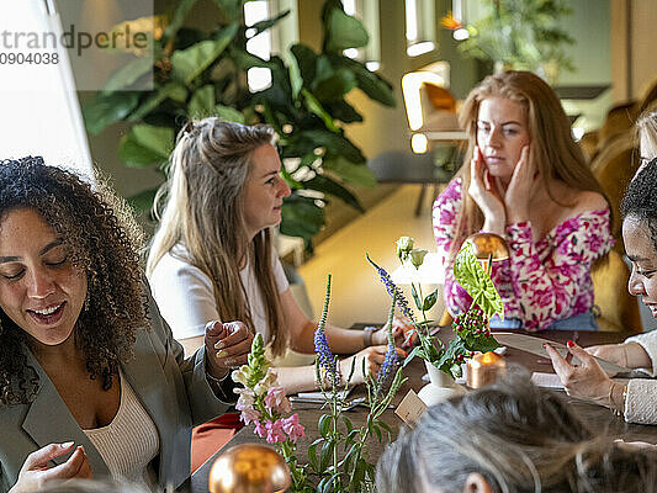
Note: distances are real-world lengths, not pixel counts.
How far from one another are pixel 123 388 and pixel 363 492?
1.82 feet

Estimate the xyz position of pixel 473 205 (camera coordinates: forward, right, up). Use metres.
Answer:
(2.92, 0.45, 0.13)

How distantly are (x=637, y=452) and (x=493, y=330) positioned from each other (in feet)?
5.52

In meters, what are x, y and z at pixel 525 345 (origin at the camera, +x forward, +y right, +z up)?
(2.32, 0.49, -0.25)

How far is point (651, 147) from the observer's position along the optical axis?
7.38 ft

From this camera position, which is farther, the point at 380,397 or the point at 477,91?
the point at 477,91

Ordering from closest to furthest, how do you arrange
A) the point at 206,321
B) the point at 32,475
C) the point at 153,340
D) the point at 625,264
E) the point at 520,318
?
the point at 32,475 < the point at 153,340 < the point at 206,321 < the point at 520,318 < the point at 625,264

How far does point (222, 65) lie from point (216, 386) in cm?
289

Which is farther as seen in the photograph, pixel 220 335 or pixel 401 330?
pixel 401 330

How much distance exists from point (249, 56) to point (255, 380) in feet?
8.89

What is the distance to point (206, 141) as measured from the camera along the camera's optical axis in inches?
93.5

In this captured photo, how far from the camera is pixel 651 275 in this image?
1.48m

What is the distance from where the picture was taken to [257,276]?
252 centimetres

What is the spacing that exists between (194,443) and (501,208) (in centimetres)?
118

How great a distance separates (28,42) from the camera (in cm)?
314

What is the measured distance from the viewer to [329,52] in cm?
396

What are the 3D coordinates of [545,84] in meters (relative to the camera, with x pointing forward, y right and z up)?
(2.98, 0.69, 0.51)

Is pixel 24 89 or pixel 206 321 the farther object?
pixel 24 89

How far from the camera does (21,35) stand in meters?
3.10

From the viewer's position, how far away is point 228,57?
3.88m

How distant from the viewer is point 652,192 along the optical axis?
1472mm

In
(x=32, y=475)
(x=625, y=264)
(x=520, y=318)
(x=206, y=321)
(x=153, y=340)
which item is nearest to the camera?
(x=32, y=475)

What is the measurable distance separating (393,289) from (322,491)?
1.16ft
